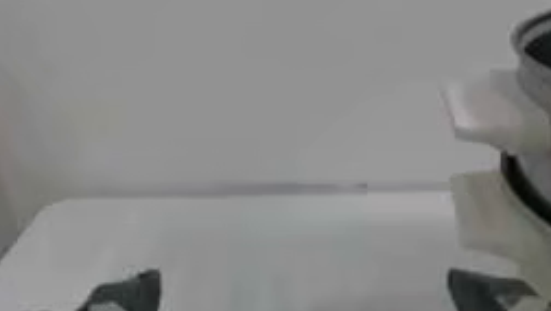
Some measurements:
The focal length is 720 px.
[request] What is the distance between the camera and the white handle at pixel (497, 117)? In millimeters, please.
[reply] 345
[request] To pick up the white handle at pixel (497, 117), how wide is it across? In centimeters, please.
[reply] 4.0
